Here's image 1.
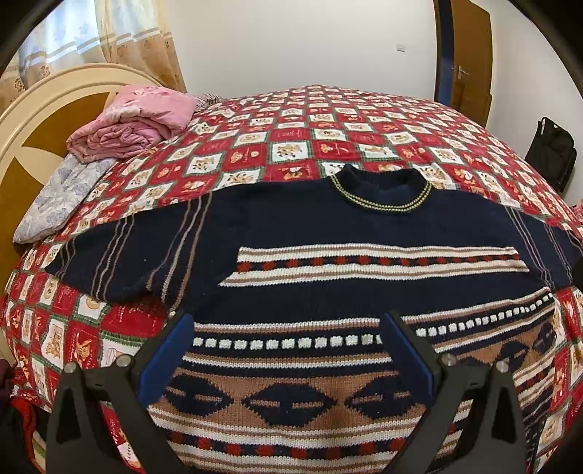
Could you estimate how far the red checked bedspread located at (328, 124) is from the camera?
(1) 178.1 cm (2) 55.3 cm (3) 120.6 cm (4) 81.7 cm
2
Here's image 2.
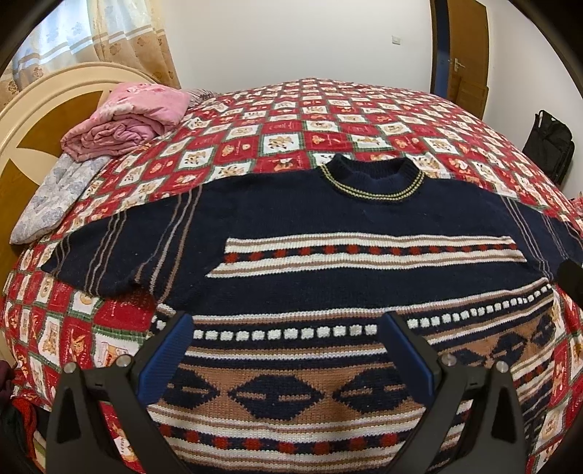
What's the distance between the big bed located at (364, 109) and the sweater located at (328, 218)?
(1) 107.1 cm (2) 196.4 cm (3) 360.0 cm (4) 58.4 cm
4
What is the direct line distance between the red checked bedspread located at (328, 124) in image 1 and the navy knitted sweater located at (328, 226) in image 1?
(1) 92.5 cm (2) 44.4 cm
2
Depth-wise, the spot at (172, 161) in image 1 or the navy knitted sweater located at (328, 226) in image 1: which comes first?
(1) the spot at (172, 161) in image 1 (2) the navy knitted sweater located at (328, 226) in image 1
2
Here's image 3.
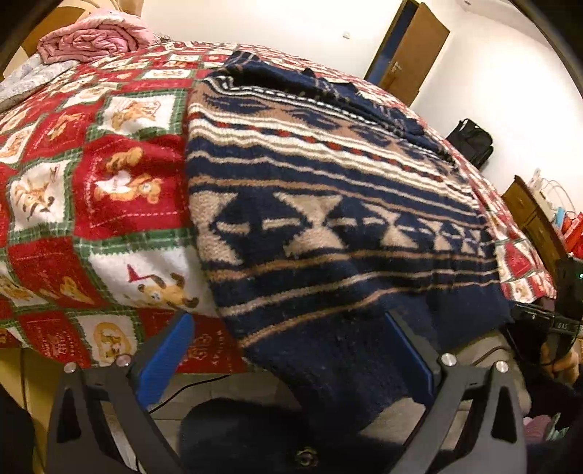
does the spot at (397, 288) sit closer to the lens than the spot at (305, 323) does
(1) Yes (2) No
2
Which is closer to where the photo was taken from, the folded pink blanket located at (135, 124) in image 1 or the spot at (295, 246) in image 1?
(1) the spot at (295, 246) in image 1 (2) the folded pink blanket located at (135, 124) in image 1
1
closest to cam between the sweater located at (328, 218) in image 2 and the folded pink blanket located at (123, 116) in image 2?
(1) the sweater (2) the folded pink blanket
1
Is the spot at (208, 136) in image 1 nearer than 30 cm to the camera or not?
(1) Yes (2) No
2
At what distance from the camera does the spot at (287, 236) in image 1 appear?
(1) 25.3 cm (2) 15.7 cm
1
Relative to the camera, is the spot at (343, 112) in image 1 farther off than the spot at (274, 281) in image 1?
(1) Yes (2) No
1
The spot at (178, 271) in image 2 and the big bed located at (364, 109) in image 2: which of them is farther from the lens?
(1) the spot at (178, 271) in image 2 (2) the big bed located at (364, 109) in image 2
2
